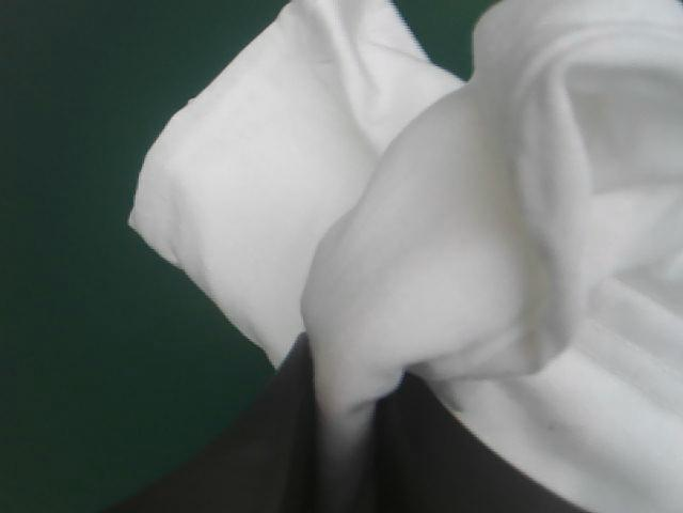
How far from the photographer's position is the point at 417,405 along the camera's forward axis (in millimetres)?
87

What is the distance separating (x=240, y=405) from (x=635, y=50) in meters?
0.18

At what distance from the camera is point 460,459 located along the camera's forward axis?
0.07 metres

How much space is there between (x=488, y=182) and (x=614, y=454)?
0.07 meters

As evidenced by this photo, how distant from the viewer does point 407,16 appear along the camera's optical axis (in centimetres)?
22.5

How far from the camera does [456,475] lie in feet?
0.22

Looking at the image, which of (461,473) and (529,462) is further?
(529,462)

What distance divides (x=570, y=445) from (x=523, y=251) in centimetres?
4.8

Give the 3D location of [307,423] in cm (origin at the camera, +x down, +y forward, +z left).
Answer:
(3.1, 8.5, 0.5)

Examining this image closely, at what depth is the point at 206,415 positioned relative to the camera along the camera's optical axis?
0.22 m

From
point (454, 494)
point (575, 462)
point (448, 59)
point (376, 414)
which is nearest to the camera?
point (454, 494)

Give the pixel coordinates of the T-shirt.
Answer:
[459,268]

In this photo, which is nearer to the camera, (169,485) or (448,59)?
(169,485)

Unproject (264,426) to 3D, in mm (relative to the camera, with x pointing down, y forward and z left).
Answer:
(29, 80, 11)

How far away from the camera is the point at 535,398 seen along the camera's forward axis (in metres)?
0.13

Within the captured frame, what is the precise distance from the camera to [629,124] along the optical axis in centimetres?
12.3

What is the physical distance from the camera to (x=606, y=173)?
0.411 feet

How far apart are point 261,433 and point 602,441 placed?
90 millimetres
